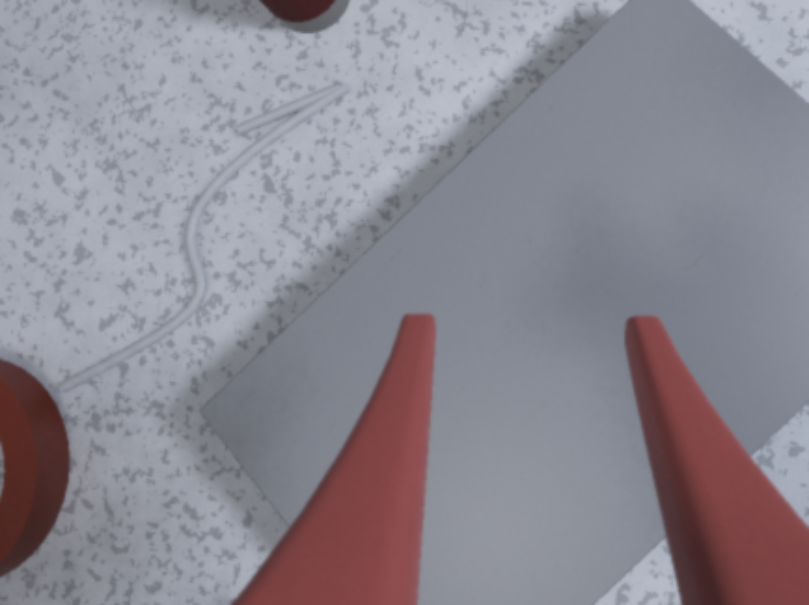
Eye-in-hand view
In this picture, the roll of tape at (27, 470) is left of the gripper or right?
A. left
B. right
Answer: A.
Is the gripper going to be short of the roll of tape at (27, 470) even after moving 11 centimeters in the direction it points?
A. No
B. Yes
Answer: B.
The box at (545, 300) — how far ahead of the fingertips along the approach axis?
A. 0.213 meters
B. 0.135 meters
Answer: B.
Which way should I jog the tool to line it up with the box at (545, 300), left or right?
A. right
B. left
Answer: A.
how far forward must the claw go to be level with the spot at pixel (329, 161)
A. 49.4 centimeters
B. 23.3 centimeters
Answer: B.
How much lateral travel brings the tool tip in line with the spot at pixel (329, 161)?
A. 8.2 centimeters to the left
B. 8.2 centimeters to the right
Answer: A.
